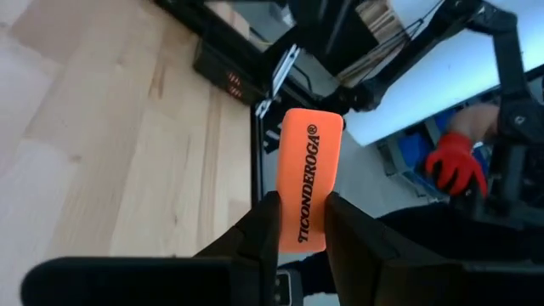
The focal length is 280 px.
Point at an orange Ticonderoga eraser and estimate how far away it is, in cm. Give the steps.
Pixel: (308, 187)
Edge pixels: (297, 253), (314, 110)
Size in the image = √((314 − 297)² + (253 − 110)²) = 144 px
Physical size ≈ 5.4 cm
Distance from the camera = focal length × physical size / size in the image = 280 × 5.4 / 144 = 10.5 cm
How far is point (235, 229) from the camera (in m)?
0.072
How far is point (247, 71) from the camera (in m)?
0.531
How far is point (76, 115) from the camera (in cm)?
28.8
